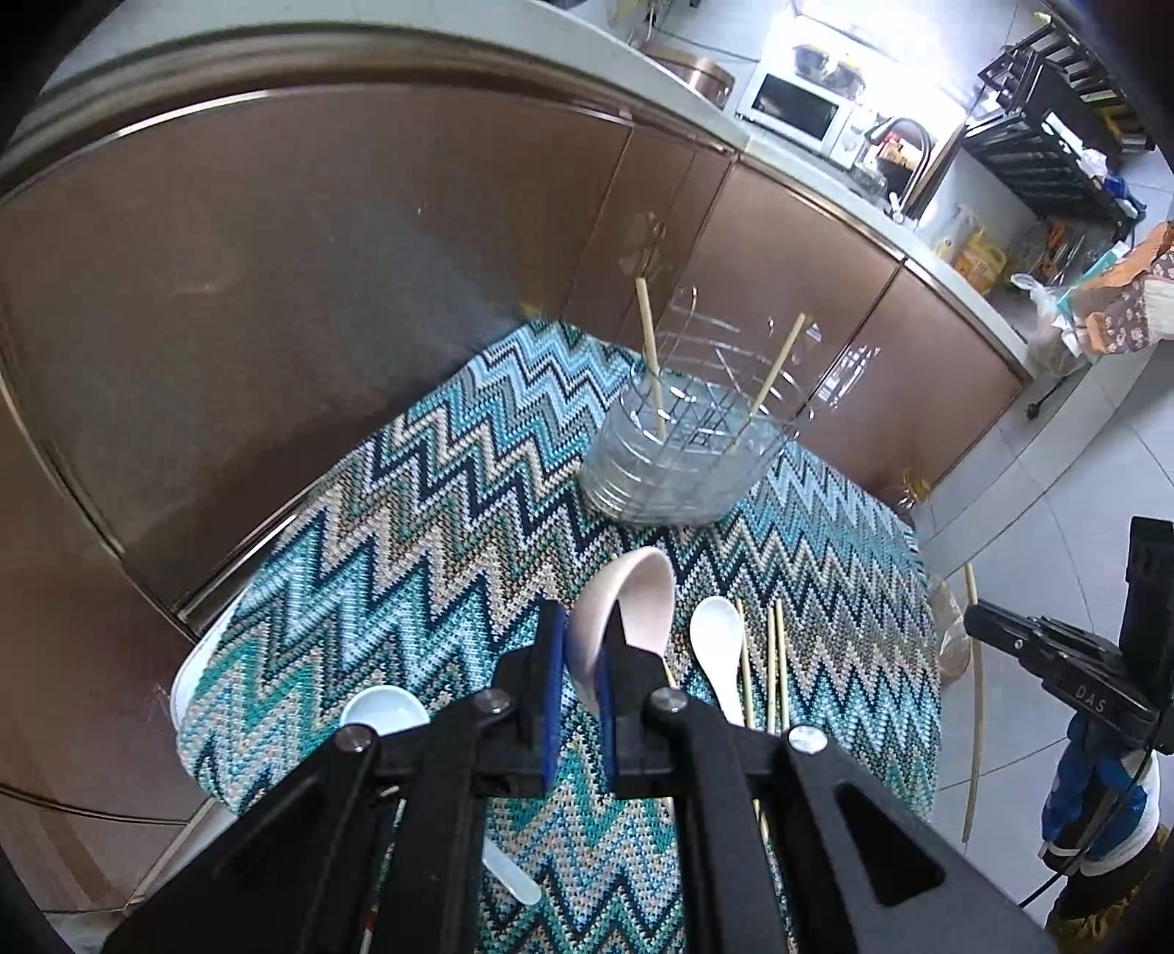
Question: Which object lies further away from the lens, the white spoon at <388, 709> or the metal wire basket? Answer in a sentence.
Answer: Given the white spoon at <388, 709> and the metal wire basket, the farther one from the lens is the metal wire basket.

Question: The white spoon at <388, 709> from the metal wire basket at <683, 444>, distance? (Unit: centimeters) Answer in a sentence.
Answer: Between the white spoon at <388, 709> and the metal wire basket at <683, 444>, the distance is 24 cm.

